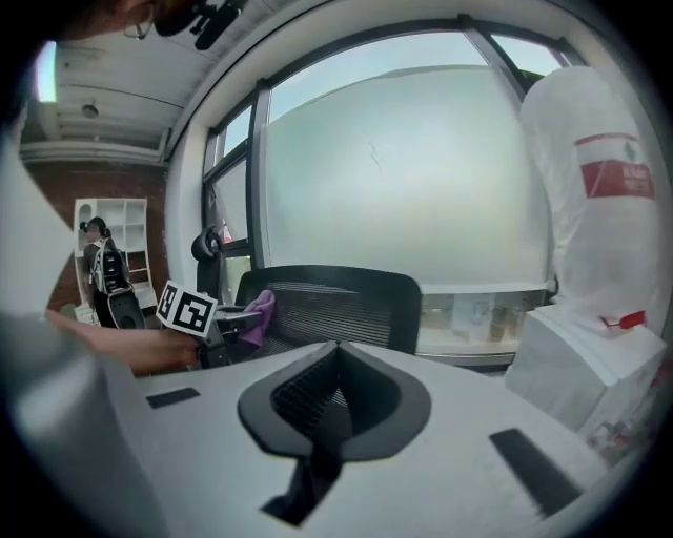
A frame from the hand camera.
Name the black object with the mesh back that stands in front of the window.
It is an office chair.

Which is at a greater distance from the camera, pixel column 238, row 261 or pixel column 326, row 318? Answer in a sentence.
Pixel column 238, row 261 is further.

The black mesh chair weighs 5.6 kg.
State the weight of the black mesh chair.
5.6 kg

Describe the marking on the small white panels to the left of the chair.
Black square fiducial marker patterns

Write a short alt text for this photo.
A fisheye view of a room with a mesh-backed chair in front of a large frosted window, and a person standing in the background.

